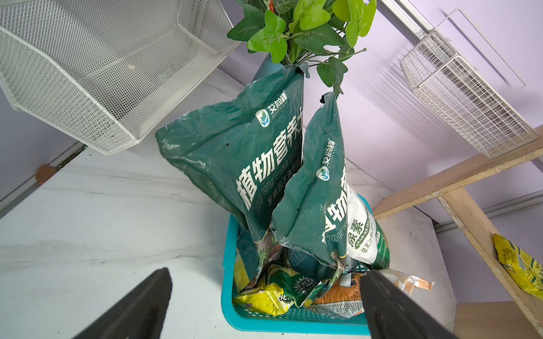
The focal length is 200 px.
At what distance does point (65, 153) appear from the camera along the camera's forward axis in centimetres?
33.2

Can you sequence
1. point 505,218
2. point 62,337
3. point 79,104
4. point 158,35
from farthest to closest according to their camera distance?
point 505,218 > point 158,35 > point 62,337 > point 79,104

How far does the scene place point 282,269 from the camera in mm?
305

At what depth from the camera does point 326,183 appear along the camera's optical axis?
0.232 m

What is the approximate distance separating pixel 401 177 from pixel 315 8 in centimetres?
69.9

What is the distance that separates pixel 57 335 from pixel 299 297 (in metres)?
0.296

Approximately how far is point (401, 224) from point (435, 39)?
55.5 centimetres

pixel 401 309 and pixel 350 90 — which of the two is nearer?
pixel 401 309

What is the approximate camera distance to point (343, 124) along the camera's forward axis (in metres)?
0.662

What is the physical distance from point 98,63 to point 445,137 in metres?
0.890

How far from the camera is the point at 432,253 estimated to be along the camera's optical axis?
75.0 cm

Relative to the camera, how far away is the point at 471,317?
1.992 feet

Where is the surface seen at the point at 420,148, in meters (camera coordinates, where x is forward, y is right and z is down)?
(0.657, 0.492, -0.064)

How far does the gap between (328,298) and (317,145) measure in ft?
0.823

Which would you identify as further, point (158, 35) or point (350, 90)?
point (350, 90)

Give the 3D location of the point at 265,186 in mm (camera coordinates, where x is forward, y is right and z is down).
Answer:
(223, -7, 18)

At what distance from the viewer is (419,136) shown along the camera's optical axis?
63.0cm

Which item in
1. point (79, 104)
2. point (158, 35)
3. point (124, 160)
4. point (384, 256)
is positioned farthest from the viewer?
point (158, 35)

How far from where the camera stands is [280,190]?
0.813 feet

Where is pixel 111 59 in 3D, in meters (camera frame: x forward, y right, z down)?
(0.373, -0.303, -0.195)

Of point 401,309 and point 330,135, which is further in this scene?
point 330,135

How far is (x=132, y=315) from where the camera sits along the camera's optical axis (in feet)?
0.227

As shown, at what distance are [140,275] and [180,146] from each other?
25.8 cm
